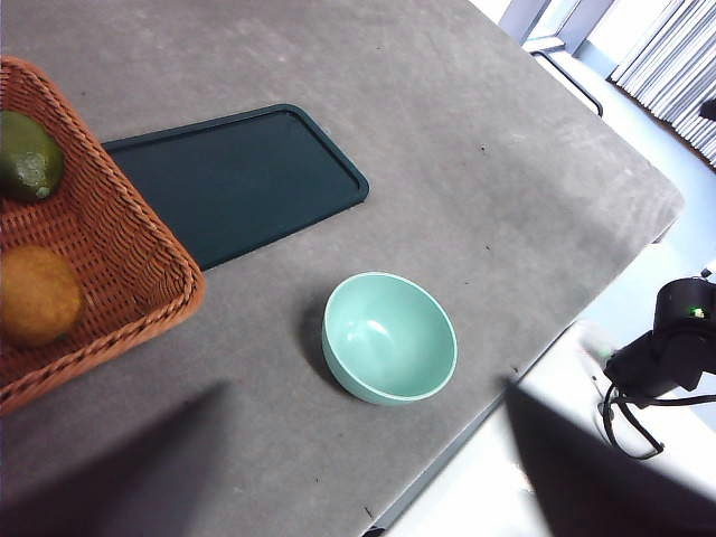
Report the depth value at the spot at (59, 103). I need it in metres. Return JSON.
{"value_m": 0.425}

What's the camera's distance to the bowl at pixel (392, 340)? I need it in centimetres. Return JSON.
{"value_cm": 47.5}

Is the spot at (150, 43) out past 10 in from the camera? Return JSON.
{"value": true}

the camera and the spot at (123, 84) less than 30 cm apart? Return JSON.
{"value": false}

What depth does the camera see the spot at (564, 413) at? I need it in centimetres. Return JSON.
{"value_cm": 51.2}

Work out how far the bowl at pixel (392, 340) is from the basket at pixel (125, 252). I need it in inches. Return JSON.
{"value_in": 9.4}

